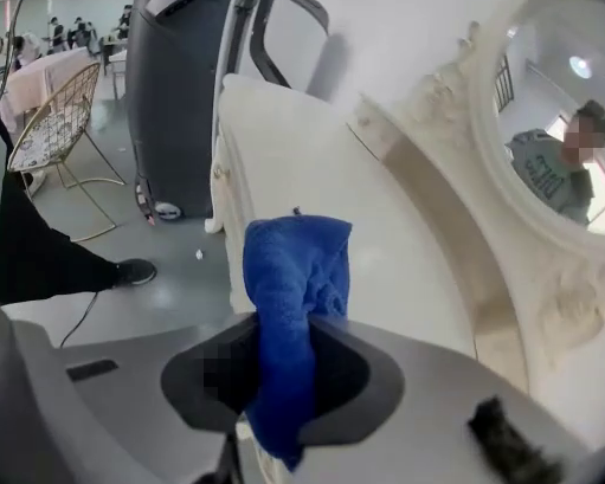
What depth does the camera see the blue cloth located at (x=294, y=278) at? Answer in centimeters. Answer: 10.7 cm
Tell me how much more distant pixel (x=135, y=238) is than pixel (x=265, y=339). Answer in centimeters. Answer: 57.5 cm
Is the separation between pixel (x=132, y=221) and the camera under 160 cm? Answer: Yes
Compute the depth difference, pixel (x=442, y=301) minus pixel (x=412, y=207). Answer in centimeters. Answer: -8.4 cm
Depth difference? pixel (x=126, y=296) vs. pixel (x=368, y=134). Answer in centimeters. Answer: 20.7 cm
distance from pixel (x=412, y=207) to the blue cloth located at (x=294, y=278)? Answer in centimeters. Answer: 32.1 cm
